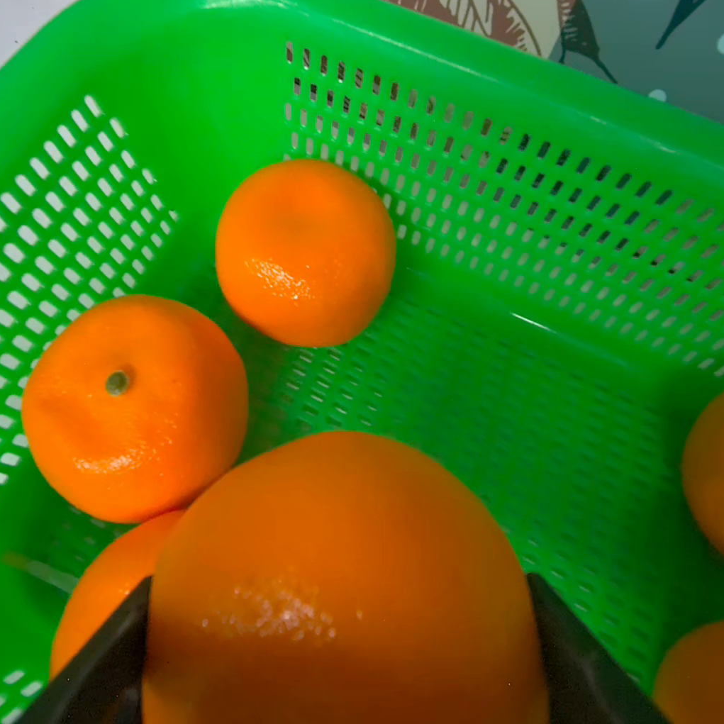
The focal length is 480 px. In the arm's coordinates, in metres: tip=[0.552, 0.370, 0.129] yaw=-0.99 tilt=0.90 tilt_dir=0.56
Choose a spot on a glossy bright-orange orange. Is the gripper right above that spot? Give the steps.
Glossy bright-orange orange: at (339, 533)
Spot straight below the gripper: (344, 599)
Offset right in the picture ~ -0.003 m
Offset up in the picture ~ 0.010 m
Picture right, in the arm's axes = (cos(yaw), sin(yaw)) = (cos(-0.99), sin(-0.99)) = (0.549, -0.836)
Picture up, in the arm's axes = (-sin(yaw), cos(yaw)) = (0.836, 0.549)
Move = offset right * picture right + offset up * picture up = -0.003 * (0.549, -0.836) + 0.010 * (0.836, 0.549) = (0.007, 0.008) m
Goal = tip + move = (0.552, 0.370) + (0.007, 0.008) = (0.559, 0.378) m
Length of the move = sqrt(0.007**2 + 0.008**2) = 0.011 m
Lined up (within 0.02 m)? 0.011 < 0.02, so yes
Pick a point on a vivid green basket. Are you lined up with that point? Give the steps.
Vivid green basket: at (401, 47)
Spot straight below the gripper: (344, 599)
Offset right in the picture ~ 0.019 m
Offset up in the picture ~ 0.161 m
Picture right, in the arm's axes = (cos(yaw), sin(yaw)) = (cos(-0.99), sin(-0.99)) = (0.549, -0.836)
Picture up, in the arm's axes = (-sin(yaw), cos(yaw)) = (0.836, 0.549)
Move = offset right * picture right + offset up * picture up = 0.019 * (0.549, -0.836) + 0.161 * (0.836, 0.549) = (0.145, 0.073) m
Goal = tip + move = (0.552, 0.370) + (0.145, 0.073) = (0.697, 0.443) m
Length of the move = sqrt(0.145**2 + 0.073**2) = 0.162 m
Lined up (within 0.02 m)? 0.162 >= 0.02, so no
